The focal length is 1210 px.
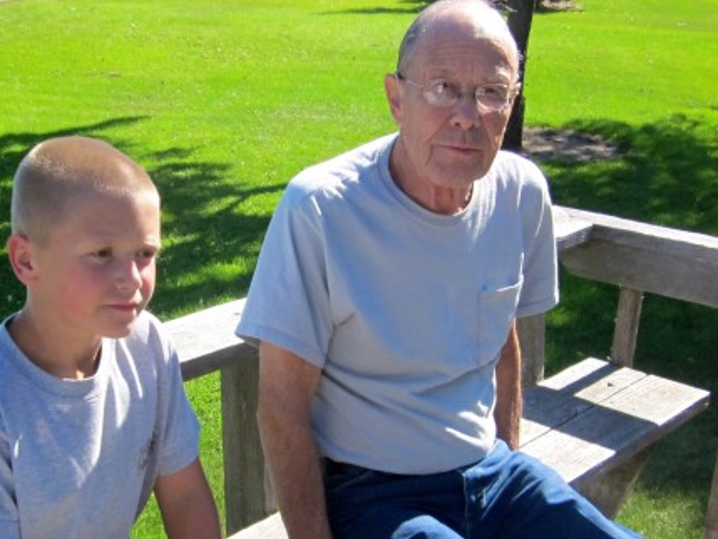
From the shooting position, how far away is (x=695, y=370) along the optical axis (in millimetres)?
6060

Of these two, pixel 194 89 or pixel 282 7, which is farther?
pixel 282 7

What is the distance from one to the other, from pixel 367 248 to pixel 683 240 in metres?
1.28

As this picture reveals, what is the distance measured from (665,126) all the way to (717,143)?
2.42ft

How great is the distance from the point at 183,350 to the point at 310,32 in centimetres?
1636

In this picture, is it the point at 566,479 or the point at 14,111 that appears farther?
the point at 14,111

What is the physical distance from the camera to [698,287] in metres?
3.22

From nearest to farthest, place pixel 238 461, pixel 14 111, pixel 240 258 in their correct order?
pixel 238 461 < pixel 240 258 < pixel 14 111

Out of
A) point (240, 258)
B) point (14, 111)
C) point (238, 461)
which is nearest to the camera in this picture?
point (238, 461)

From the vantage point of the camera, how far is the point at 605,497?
10.7 feet

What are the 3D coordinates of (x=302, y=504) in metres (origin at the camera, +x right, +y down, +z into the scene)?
(-0.10, 0.42, 2.13)

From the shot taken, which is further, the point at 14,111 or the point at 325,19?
the point at 325,19

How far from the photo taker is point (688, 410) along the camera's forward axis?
3.31 meters

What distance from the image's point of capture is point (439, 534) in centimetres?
214

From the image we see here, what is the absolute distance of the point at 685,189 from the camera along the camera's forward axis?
373 inches

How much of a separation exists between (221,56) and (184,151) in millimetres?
5796

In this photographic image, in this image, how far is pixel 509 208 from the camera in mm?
2531

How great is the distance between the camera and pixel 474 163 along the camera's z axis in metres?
2.29

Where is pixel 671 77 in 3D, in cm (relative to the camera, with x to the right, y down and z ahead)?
(371, -225, 1501)

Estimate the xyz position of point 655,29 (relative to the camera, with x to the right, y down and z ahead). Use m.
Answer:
(4.67, -3.76, 20.03)

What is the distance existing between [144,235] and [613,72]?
14.0 m

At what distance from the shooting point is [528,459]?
97.6 inches

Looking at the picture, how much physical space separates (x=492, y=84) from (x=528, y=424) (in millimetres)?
1152
